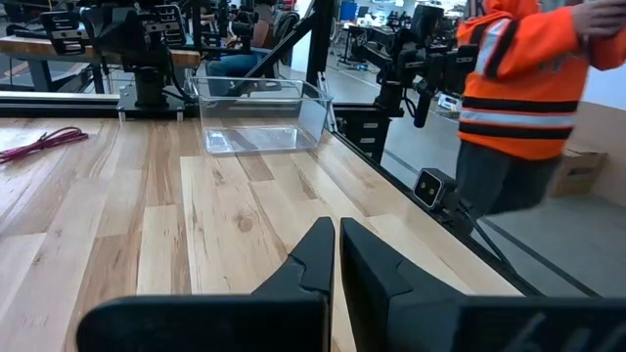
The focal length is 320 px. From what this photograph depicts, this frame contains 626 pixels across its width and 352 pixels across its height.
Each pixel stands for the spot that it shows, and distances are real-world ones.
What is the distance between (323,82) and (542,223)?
6.747 feet

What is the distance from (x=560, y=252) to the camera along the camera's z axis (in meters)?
1.794

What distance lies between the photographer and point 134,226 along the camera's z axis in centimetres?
35.2

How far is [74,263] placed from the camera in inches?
11.63

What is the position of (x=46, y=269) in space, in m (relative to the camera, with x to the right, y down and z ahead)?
(-0.245, 0.083, 0.286)

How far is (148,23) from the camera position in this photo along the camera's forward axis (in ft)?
1.663

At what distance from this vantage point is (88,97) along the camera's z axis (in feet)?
2.250

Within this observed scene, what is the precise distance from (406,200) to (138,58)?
569 millimetres

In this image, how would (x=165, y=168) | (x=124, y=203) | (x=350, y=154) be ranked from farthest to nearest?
(x=350, y=154)
(x=165, y=168)
(x=124, y=203)

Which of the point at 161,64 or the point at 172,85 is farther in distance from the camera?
the point at 172,85

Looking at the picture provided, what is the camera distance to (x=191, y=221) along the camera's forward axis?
14.73 inches

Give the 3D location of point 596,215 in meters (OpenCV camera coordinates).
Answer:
(2.013, 0.266, 2.242)

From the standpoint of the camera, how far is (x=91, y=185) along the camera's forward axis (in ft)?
1.353

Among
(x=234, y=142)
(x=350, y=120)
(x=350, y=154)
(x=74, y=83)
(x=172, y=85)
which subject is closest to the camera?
(x=234, y=142)

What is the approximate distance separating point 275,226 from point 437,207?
244mm

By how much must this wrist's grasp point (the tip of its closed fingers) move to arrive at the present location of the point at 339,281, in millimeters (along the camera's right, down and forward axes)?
(15, 84, 209)

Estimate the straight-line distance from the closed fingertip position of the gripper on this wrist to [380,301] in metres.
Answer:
0.048

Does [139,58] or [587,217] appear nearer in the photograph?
[139,58]

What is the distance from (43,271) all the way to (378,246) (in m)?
0.337

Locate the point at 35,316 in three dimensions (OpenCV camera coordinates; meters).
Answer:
(-0.218, 0.108, 0.245)

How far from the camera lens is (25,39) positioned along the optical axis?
137.2 centimetres

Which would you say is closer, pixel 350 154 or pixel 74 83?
pixel 350 154

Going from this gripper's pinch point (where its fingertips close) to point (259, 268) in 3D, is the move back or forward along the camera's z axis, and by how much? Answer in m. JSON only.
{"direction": "forward", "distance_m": 0.211}

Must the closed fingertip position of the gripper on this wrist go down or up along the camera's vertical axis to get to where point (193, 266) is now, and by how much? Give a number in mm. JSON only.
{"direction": "down", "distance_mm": 68}

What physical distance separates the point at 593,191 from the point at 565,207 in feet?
1.215

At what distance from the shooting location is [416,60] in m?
0.772

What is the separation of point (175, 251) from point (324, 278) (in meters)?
0.304
